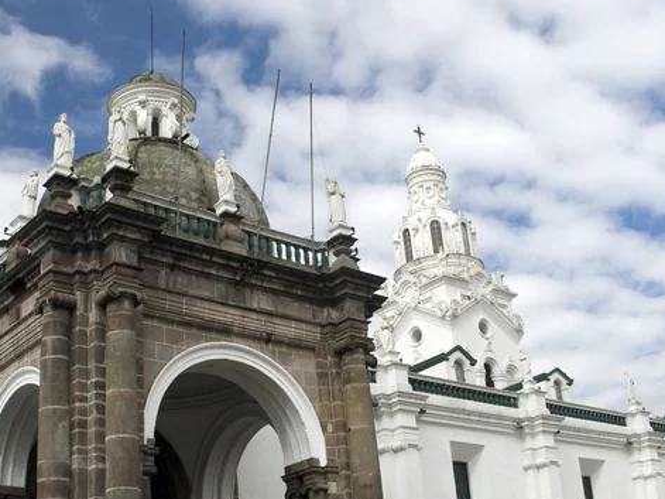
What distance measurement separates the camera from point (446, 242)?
47.9m

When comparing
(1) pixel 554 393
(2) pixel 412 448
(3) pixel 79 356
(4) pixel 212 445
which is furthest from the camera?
(1) pixel 554 393

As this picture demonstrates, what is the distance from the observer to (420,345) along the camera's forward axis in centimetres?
4549

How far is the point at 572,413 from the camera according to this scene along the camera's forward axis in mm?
31718

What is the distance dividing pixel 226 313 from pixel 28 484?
614 centimetres

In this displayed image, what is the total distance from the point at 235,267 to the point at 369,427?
3.72 meters

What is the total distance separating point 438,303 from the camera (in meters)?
45.5

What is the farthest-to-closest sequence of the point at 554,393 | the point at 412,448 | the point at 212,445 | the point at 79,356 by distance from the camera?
the point at 554,393
the point at 412,448
the point at 212,445
the point at 79,356

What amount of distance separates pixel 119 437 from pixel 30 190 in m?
6.10

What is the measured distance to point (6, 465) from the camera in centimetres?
1734

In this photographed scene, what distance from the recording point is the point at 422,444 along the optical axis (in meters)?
26.3

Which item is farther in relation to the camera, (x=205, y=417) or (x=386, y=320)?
(x=386, y=320)

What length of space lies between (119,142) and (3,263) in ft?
11.5

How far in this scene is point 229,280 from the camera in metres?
17.0

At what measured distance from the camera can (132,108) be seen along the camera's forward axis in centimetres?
2430

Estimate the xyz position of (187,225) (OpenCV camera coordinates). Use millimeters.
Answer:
(-2565, -423, 17069)

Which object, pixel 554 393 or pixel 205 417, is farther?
pixel 554 393

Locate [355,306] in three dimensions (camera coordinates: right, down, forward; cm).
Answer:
(43, 106, 1808)

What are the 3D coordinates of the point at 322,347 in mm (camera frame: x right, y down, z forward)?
(-182, 1802, 17801)

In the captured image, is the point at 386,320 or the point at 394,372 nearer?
the point at 394,372

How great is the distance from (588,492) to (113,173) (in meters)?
21.7

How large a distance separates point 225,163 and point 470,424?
13336 millimetres

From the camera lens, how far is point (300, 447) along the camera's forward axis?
17102 mm
